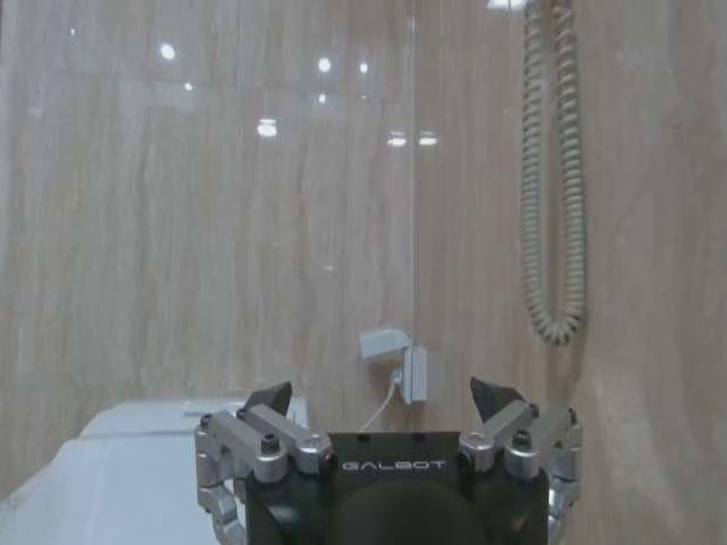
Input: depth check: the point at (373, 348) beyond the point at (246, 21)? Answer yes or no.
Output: no
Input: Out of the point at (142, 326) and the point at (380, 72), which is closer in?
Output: the point at (142, 326)
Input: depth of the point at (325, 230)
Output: about 100.9 centimetres
